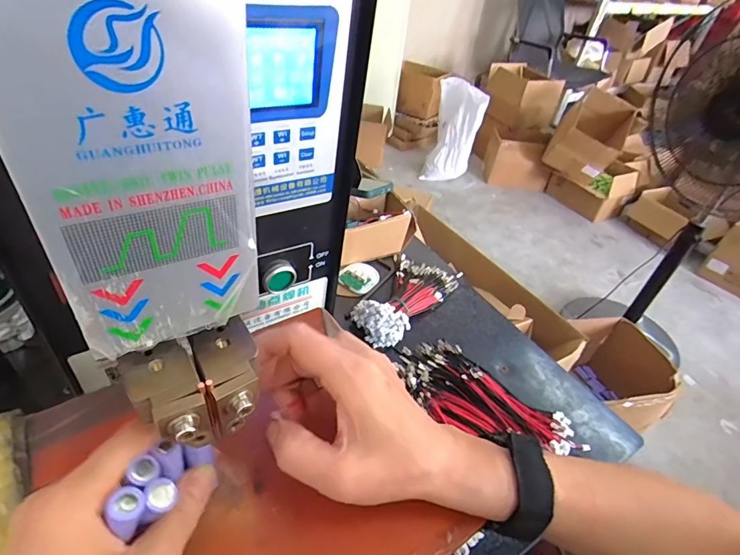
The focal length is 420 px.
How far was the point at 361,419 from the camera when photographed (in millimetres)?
211

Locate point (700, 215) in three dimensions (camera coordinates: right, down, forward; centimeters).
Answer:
(103.7, -19.4, 134.3)

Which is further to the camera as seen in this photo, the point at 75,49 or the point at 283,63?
the point at 283,63

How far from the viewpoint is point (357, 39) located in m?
0.270

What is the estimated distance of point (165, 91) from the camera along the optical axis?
0.117 m

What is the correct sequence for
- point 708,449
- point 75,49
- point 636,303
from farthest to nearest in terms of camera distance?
1. point 636,303
2. point 708,449
3. point 75,49

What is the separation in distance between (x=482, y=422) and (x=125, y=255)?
379 millimetres

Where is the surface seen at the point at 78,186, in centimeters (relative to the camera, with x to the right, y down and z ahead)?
(-8.5, -2.6, 11.9)

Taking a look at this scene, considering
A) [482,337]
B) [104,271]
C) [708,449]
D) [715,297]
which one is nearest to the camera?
[104,271]

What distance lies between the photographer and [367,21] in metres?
0.261

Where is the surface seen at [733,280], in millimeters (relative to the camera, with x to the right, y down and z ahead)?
(1793, 16, 2113)

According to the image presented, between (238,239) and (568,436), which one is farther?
(568,436)

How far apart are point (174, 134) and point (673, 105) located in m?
1.580

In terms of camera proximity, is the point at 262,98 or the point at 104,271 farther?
the point at 262,98

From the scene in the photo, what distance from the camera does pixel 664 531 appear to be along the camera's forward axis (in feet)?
0.800

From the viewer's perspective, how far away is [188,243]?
5.93 inches

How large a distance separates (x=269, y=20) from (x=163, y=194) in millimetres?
154

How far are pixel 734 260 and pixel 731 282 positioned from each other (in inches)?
5.98

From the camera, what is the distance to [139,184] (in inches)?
5.05

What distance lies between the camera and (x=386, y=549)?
0.744 feet

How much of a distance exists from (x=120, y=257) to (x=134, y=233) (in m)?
0.011

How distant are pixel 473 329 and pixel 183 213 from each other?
1.532ft

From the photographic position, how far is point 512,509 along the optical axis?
23.4 cm
